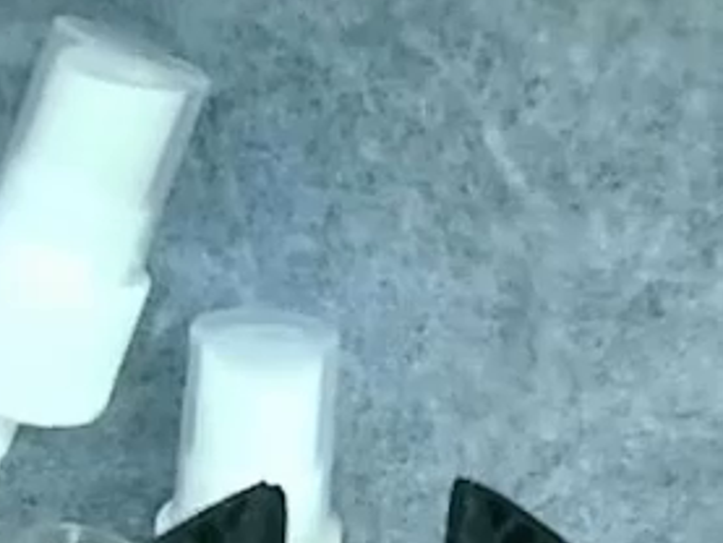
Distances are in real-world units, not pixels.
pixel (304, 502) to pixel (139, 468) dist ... 2.7 centimetres.
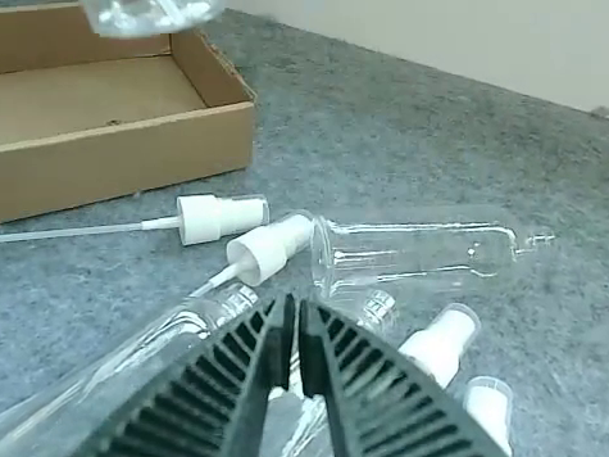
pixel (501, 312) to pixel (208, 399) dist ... 19.5 centimetres.
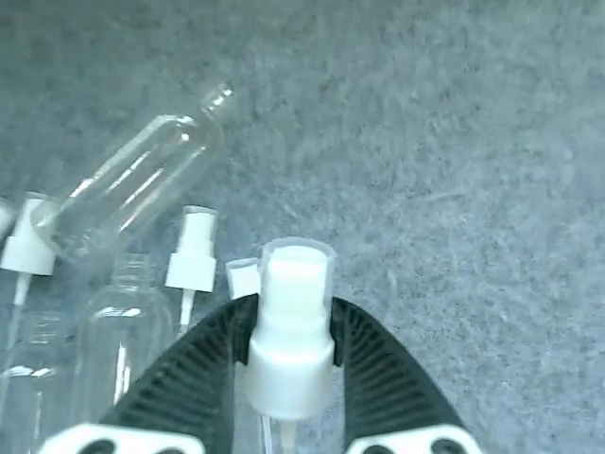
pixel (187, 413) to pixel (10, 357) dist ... 20.7 centimetres.
